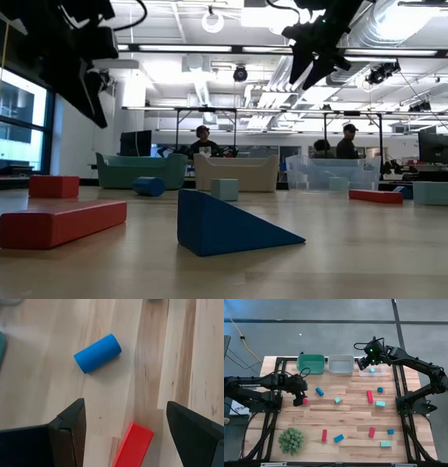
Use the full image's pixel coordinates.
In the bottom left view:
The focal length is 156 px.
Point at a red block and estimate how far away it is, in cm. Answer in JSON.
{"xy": [132, 445], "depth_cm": 18.9}
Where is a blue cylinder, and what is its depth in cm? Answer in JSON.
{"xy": [97, 352], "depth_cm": 20.6}
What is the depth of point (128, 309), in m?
0.248
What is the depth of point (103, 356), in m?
0.211
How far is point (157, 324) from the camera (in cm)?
24.5
